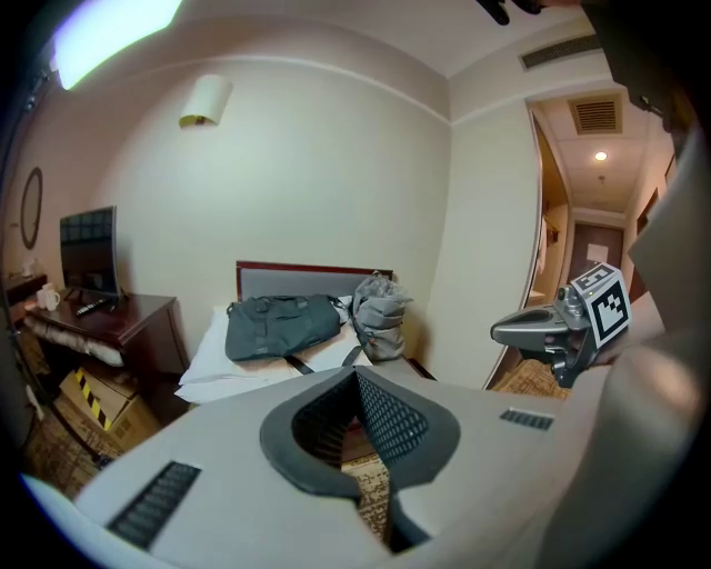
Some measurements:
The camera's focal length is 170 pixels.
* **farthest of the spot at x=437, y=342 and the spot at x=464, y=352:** The spot at x=437, y=342
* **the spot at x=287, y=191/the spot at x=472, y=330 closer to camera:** The spot at x=287, y=191
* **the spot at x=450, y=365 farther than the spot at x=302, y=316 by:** 37 centimeters
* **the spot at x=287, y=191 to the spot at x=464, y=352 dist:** 146 centimeters
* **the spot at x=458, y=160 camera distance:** 98 centimeters
